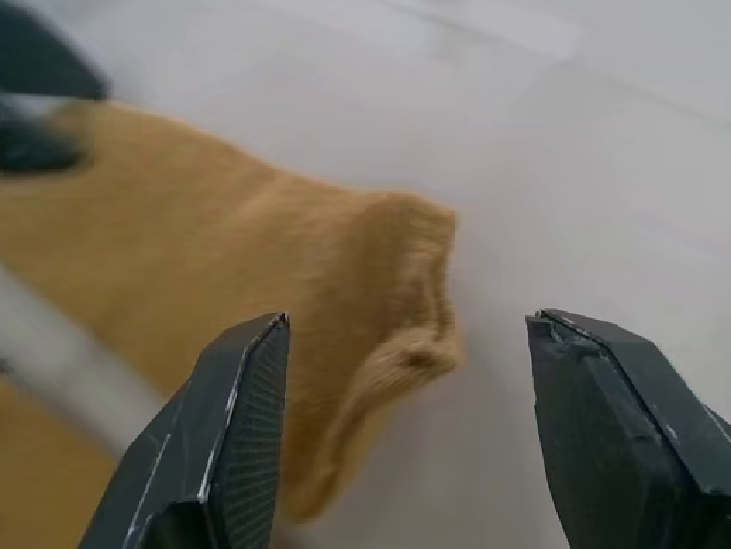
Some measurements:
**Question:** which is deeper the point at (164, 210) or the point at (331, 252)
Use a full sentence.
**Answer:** Between the point at (164, 210) and the point at (331, 252), the one lying at greater depth is the point at (164, 210).

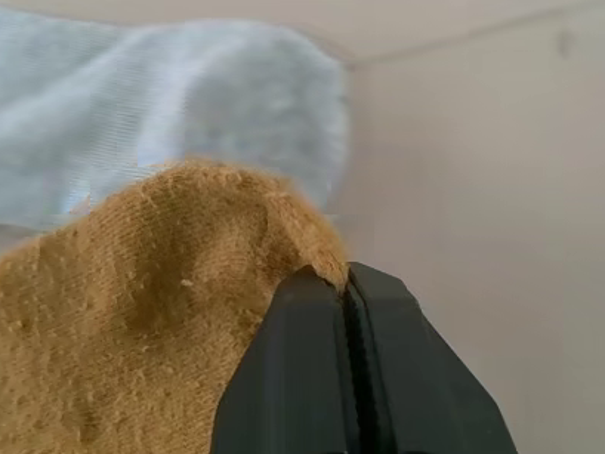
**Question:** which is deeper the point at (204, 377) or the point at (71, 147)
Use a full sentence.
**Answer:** Between the point at (204, 377) and the point at (71, 147), the one lying at greater depth is the point at (71, 147).

